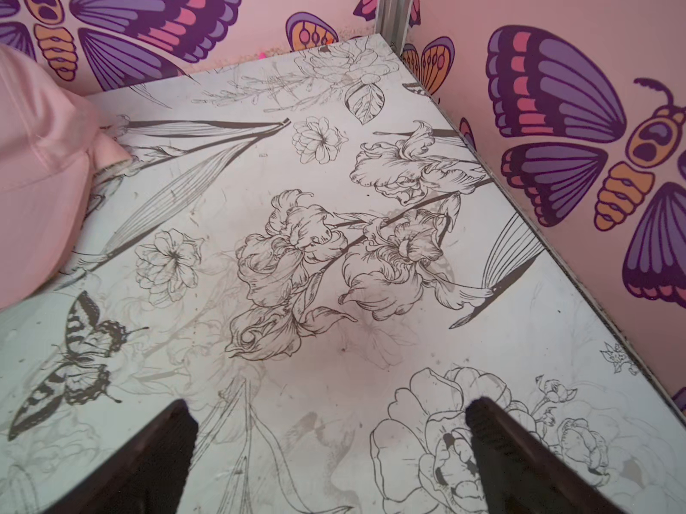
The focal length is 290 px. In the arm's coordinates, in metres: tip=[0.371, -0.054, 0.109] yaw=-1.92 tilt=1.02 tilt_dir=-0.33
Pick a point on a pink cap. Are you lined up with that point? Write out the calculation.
Pink cap: at (1, 178)
Going straight down, the gripper lands at: (334, 430)
Gap right in the picture ≈ -0.242 m
Gap up in the picture ≈ 0.143 m
Picture right, in the arm's axes = (cos(yaw), sin(yaw)) = (cos(-1.92), sin(-1.92)) = (-0.342, -0.940)
Picture up, in the arm's axes = (-sin(yaw), cos(yaw)) = (0.940, -0.342)
Move = gap right × picture right + gap up × picture up = -0.242 × (-0.342, -0.940) + 0.143 × (0.940, -0.342) = (0.217, 0.179) m
New position = tip + move = (0.371, -0.054) + (0.217, 0.179) = (0.588, 0.125) m
Distance to move = √(0.217² + 0.179²) = 0.281 m
Lined up (within 0.02 m)? 0.281 ≥ 0.02, so no
